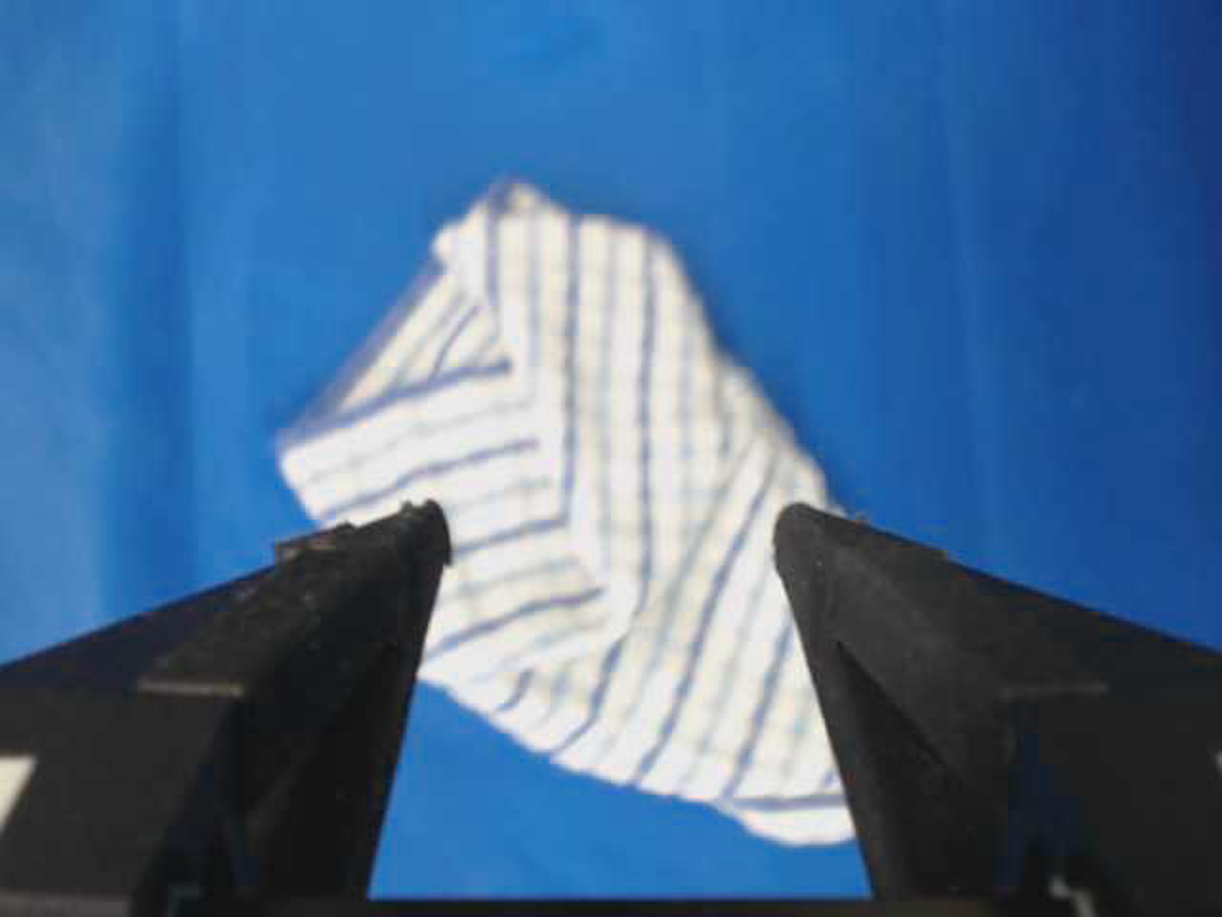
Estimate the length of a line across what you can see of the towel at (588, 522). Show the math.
Actual span ≈ 22.1 cm
Edge pixels: (418, 277), (810, 842)
Span in pixels = √((810 - 418)² + (842 - 277)²) = 688 px
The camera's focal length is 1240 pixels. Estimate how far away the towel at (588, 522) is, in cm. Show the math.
Distance = focal length · actual span / span in pixels = 1240 · 22.1 / 688 = 39.8 cm
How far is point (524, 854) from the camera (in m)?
0.39
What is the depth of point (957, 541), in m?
0.42
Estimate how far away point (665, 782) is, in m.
0.38
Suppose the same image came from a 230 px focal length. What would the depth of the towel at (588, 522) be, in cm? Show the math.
Distance = focal length · actual span / span in pixels = 230 · 22.1 / 688 = 7.4 cm
